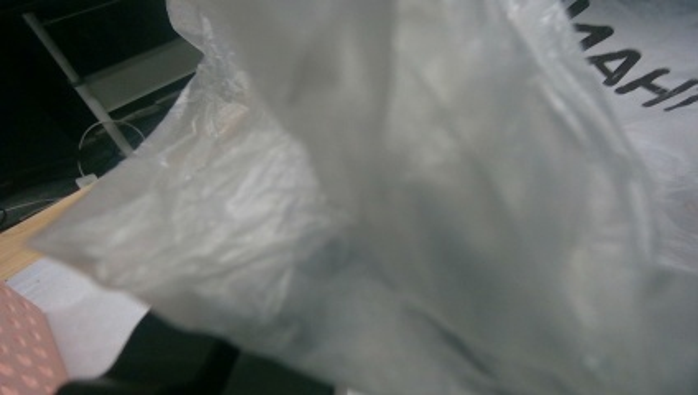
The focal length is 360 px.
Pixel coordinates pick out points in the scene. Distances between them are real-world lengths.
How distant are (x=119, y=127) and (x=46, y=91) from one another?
23.7 centimetres

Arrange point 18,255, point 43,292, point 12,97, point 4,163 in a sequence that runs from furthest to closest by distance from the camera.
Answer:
1. point 4,163
2. point 12,97
3. point 18,255
4. point 43,292

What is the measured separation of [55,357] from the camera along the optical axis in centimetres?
20.9

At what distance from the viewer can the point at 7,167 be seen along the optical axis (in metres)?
1.368

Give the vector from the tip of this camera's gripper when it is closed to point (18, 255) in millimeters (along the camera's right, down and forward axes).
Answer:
(-278, 52, 185)

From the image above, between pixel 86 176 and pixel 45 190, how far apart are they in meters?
0.195

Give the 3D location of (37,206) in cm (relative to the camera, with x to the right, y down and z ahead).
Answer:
(-124.2, 3.3, 140.9)

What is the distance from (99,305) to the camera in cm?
24.2

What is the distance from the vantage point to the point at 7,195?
4.710ft

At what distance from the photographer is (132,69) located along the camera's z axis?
1399mm

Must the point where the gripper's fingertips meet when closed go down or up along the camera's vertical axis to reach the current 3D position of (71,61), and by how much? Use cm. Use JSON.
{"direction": "up", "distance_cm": 47.6}

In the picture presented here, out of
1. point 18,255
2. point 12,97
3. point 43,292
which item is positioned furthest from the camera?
point 12,97

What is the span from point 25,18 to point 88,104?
0.956 feet

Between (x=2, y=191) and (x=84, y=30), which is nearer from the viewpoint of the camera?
(x=84, y=30)

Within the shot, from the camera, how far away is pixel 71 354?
219mm

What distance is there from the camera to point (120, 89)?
4.579ft

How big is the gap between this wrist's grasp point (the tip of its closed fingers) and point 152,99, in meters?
1.684

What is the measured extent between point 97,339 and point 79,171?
1578 millimetres

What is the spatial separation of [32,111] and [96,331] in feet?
4.844

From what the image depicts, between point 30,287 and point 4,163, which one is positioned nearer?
point 30,287

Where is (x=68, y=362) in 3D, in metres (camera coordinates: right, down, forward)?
(-0.171, 0.100, 0.215)

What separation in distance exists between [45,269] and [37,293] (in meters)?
0.023

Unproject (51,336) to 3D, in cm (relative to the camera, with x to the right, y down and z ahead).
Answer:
(-18.9, 8.8, 22.5)

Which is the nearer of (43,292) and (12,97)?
(43,292)

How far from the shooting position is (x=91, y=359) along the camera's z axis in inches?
8.46

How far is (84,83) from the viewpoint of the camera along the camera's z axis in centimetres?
126.8
